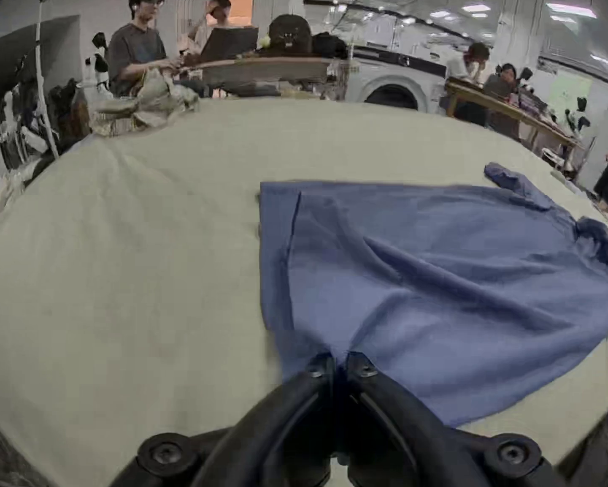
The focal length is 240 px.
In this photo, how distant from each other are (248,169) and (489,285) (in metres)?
0.352

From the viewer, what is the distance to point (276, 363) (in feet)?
0.522

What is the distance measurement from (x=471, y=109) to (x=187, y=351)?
2.678m

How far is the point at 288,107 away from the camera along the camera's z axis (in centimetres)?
72.8

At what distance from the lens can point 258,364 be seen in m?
0.158

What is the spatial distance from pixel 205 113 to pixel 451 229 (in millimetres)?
744

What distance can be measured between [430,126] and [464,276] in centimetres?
73.3

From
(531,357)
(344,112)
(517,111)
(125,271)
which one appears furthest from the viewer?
(517,111)

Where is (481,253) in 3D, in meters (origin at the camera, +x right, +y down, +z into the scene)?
(0.199, 0.010, 0.221)

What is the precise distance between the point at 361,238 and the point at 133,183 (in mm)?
363

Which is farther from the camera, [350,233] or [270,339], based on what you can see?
[350,233]

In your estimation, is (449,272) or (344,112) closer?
(449,272)

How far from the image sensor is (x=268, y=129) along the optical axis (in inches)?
20.32

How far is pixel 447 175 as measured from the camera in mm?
395

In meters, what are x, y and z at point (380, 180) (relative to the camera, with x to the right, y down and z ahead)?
(0.115, -0.097, 0.347)

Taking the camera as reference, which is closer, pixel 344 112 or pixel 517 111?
pixel 344 112

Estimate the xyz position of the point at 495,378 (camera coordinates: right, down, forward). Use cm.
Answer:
(13.9, 10.1, 12.0)

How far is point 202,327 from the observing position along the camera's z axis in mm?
176

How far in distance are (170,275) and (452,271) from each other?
0.263m

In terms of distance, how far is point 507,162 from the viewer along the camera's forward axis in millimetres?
544

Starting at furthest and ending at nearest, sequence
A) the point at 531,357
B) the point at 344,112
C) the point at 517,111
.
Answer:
1. the point at 517,111
2. the point at 344,112
3. the point at 531,357

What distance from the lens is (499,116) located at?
5.342ft

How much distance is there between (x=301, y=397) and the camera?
0.072m
